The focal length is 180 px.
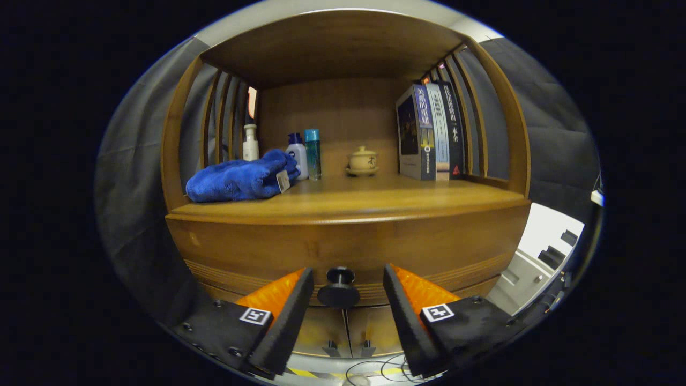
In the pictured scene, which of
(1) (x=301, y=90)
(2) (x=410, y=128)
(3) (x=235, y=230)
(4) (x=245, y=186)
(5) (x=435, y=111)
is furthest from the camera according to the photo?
(1) (x=301, y=90)

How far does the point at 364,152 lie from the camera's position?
416 mm

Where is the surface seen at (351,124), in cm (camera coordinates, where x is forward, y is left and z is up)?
(48.0, -1.3, 25.8)

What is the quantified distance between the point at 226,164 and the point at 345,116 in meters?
0.368

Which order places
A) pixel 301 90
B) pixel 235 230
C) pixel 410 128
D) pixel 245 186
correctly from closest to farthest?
pixel 235 230 < pixel 245 186 < pixel 410 128 < pixel 301 90

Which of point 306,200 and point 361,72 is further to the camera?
point 361,72

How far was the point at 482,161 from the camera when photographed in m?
0.253

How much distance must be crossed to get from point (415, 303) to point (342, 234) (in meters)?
0.094

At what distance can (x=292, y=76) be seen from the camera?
1.280 feet

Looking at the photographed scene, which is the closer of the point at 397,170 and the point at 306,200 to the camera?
the point at 306,200

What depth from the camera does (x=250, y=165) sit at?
215mm

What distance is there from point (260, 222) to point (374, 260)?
0.120m

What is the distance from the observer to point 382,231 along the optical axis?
157mm

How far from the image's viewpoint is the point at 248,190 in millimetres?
207

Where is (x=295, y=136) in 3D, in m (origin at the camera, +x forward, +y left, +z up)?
(0.420, 0.136, 0.190)

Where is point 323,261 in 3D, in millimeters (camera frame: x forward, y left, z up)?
(163, 24, -70)

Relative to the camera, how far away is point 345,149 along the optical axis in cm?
50.3

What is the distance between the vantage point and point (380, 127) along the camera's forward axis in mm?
481

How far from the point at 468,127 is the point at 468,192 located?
0.184 metres

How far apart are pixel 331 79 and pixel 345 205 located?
521 mm

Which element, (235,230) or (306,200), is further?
(306,200)

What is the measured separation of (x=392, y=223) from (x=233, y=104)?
0.477 metres

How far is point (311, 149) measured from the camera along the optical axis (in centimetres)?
41.7
